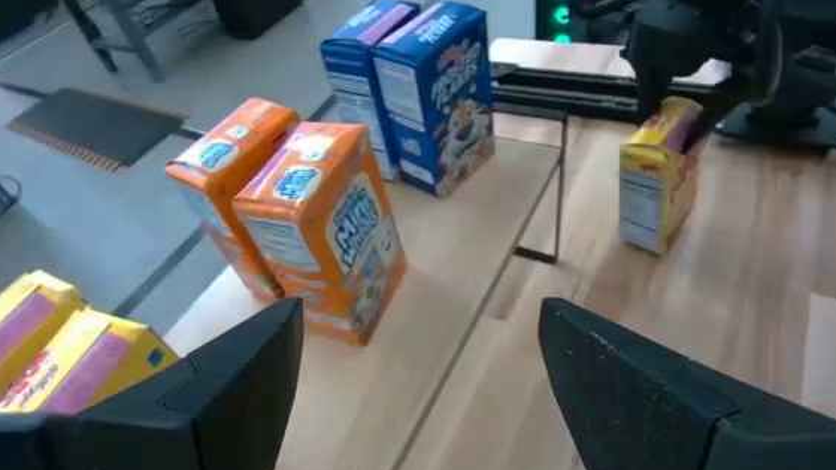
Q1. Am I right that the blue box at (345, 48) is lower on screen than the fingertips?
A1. No.

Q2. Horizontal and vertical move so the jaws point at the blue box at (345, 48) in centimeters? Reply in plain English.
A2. It needs 3.7 centimeters left and 6.4 centimeters up.

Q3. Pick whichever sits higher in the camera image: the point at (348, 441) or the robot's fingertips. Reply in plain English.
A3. In the camera image, the robot's fingertips appear higher than the point at (348, 441).

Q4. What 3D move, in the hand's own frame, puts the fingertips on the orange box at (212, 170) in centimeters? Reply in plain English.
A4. 10.2 centimeters left, 0.0 centimeters up and 15.8 centimeters forward in the hand's frame.

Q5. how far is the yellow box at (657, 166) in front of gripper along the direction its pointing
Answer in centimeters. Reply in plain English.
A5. Still 29.6 centimeters.

